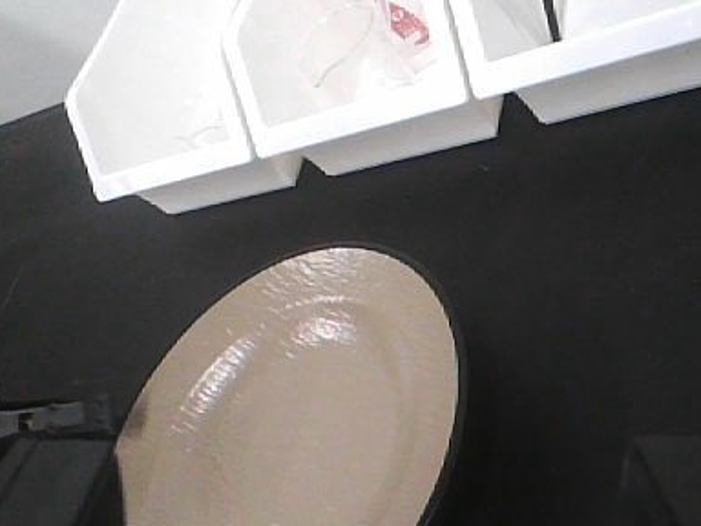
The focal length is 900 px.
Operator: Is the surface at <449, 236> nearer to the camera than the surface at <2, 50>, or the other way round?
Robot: The surface at <449, 236> is nearer.
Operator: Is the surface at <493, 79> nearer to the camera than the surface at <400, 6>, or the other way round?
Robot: The surface at <493, 79> is nearer.
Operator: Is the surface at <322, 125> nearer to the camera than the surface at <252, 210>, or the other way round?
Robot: The surface at <322, 125> is nearer.
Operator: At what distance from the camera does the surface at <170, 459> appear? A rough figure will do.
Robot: 0.47 m or so.
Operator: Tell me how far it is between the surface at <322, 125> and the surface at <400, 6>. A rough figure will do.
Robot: Estimated: 0.13 m.
